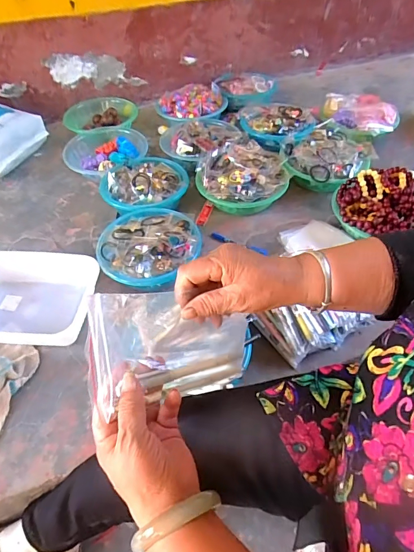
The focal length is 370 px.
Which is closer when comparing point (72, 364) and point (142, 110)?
point (72, 364)

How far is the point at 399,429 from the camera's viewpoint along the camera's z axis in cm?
25.6

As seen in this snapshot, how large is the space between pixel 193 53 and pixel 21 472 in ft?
4.699

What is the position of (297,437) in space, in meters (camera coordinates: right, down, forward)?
(0.104, 0.186, 0.431)

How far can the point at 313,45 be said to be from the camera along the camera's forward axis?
5.115 feet

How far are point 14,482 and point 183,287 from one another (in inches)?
19.31

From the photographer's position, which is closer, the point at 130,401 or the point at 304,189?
the point at 130,401

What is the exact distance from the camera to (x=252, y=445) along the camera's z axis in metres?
0.453

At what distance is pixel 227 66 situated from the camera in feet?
4.882

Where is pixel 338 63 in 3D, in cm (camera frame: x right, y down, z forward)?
(57.3, -92.8, 163.5)

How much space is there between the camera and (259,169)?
953mm

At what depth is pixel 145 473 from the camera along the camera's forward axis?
0.944 feet

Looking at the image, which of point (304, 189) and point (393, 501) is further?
point (304, 189)

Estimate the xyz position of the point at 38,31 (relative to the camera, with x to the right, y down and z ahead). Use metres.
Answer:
(-0.549, -0.795, 1.217)

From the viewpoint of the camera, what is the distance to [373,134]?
3.677ft

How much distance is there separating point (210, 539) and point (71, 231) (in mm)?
855

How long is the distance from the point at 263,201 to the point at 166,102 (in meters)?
0.604

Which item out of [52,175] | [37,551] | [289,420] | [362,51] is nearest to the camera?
[289,420]

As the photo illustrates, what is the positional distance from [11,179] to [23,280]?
472 millimetres

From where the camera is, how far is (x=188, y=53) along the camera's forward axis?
54.88 inches

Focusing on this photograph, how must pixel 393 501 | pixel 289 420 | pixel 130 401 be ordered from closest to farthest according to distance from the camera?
pixel 393 501 < pixel 130 401 < pixel 289 420

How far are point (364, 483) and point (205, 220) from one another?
76.4cm

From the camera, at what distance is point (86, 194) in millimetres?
1099
